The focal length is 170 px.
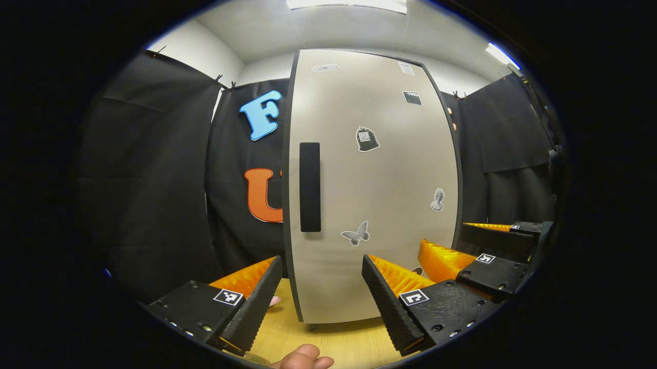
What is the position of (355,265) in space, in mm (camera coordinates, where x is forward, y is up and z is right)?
(262, -161, 52)

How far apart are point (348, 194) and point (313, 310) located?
0.301m

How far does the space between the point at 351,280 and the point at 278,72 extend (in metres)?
1.319

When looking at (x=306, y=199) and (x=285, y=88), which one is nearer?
(x=306, y=199)

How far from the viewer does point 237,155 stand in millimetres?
758

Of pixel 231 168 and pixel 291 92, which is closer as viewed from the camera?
pixel 291 92

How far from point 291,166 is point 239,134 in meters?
0.722

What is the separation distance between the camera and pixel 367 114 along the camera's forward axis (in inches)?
10.76

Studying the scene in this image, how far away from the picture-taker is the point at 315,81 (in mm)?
276

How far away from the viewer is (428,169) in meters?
0.269

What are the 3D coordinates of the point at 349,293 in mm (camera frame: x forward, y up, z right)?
(260, -242, 44)

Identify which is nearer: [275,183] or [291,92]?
[291,92]

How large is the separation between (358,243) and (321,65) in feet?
1.414

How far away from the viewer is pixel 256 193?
743 millimetres

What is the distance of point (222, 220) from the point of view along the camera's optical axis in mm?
720

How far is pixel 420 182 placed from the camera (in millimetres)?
268

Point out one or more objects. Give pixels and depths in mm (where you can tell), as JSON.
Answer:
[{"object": "light wooden table", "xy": [339, 343]}, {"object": "cabinet door", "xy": [380, 205], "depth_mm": 266}]

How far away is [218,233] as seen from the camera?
719 mm
